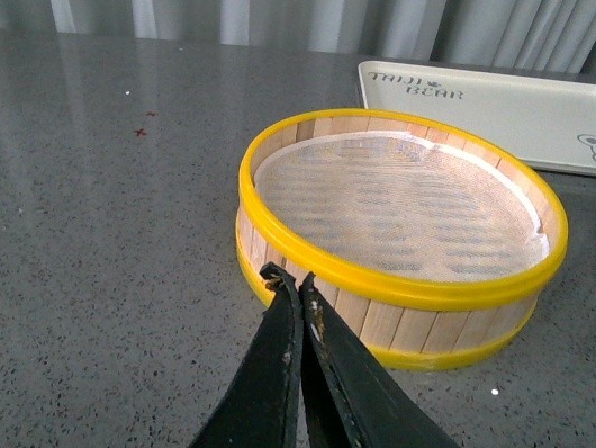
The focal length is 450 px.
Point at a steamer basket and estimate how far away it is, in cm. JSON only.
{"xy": [421, 324], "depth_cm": 23.7}
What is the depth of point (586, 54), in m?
0.717
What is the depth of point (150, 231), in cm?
34.7
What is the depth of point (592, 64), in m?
0.740
